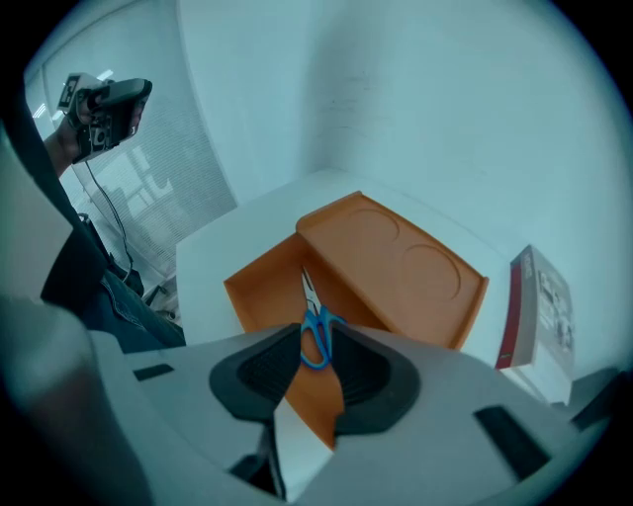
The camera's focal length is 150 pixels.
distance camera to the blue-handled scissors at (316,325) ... 18.4 centimeters
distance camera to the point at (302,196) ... 41.5 centimeters
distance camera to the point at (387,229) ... 20.4 centimeters
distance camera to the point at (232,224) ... 35.9 centimeters
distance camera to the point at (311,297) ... 21.2 centimeters
